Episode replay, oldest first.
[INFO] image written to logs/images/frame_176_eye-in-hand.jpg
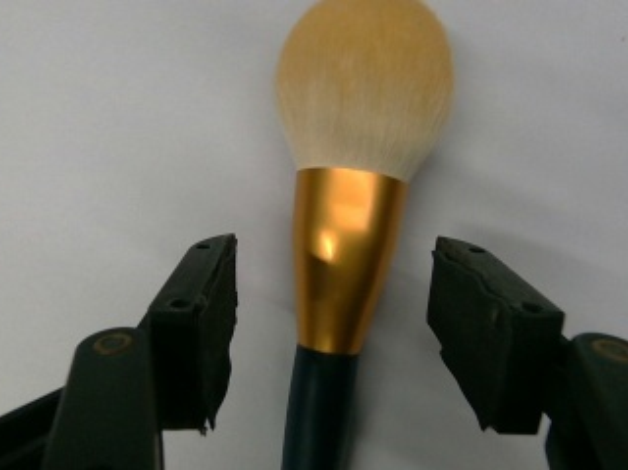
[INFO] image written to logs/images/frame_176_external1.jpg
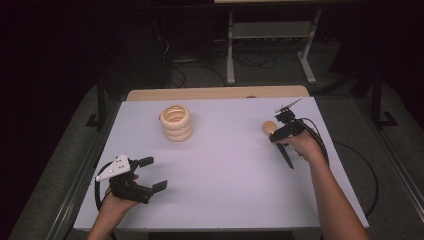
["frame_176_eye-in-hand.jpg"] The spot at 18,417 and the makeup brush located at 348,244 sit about 7.3 cm from each other.
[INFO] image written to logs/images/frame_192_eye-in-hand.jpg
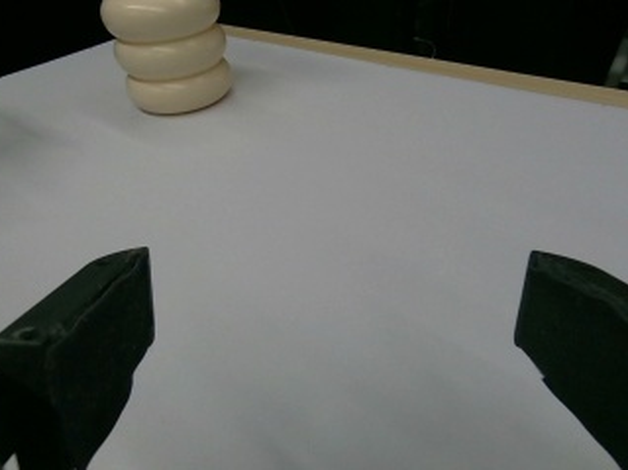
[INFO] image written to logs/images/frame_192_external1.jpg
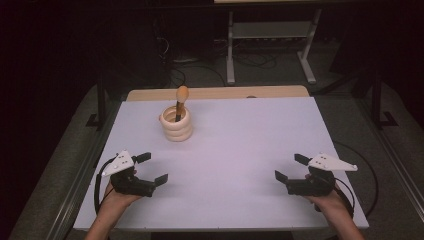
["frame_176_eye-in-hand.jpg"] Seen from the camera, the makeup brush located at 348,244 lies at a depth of 10.5 cm.
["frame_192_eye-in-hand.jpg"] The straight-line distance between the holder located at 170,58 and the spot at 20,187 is 15.8 cm.
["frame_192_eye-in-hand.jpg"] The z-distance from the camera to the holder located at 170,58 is 35.3 cm.
